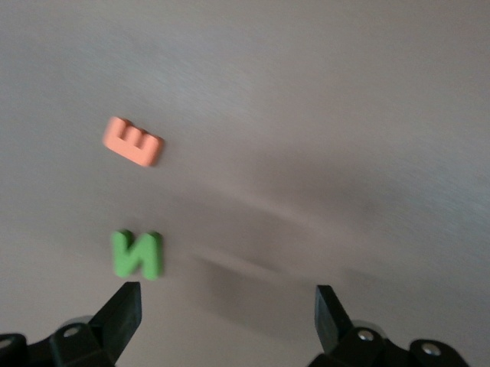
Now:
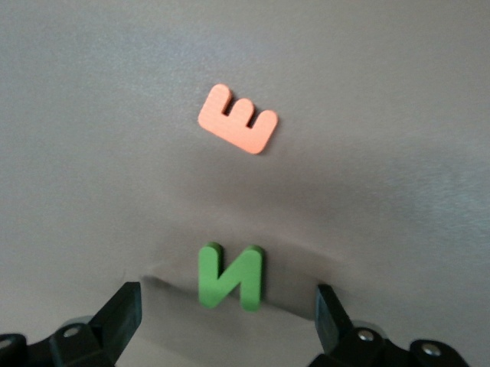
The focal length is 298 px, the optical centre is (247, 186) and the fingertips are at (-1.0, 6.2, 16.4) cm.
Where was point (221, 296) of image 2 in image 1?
[131, 268]
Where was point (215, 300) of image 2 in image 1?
[127, 272]
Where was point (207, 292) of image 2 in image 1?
[120, 266]
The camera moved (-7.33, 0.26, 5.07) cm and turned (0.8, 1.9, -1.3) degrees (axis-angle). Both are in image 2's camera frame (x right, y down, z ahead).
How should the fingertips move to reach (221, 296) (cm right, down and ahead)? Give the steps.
In image 1: (131, 268)
Lens distortion: small
Without the rotation = (131, 268) rotated by (-0.8, -1.9, 1.3) degrees = (117, 271)
Shift in x = 117 - 221 = -104 px
Pixels from centre = 117 - 247 = -130 px
Depth = (focal length * move right - pixels from centre * move ahead) / shift = (298 * (-7.33) - (-130) * 5.07) / (-104) = (-2184.34 - (-659.1)) / (-104) = -1525.24 / (-104) = 14.7 cm
Right of the camera = (x - centre x) * depth / focal length = (221 - 247) * 14.7 / 298 = -1.3 cm
Down from the camera = (y - centre y) * depth / focal length = (296 - 186) * 14.7 / 298 = 5.4 cm
From the fingertips = (right, down, depth) - fingertips = (-1.3, 5.4, 14.7) - (-1.0, 6.2, 16.4) = (-0.3, -0.8, -1.7) cm
Is that point where the fingertips would close? yes
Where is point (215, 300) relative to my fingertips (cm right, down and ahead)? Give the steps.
In image 1: (127, 272)
Lens distortion: small
Without the rotation = (127, 272) rotated by (-0.8, -1.9, 1.3) degrees = (113, 275)
Shift in x = 113 - 215 = -102 px
Pixels from centre = 113 - 247 = -134 px
Depth = (focal length * move right - pixels from centre * move ahead) / shift = (298 * (-7.33) - (-134) * 5.07) / (-102) = (-2184.34 - (-679.38)) / (-102) = -1504.96 / (-102) = 14.8 cm
Right of the camera = (x - centre x) * depth / focal length = (215 - 247) * 14.8 / 298 = -1.6 cm
Down from the camera = (y - centre y) * depth / focal length = (300 - 186) * 14.8 / 298 = 5.7 cm
From the fingertips = (right, down, depth) - fingertips = (-1.6, 5.7, 14.8) - (-1.0, 6.2, 16.4) = (-0.6, -0.5, -1.6) cm
Is that point where the fingertips would close? yes
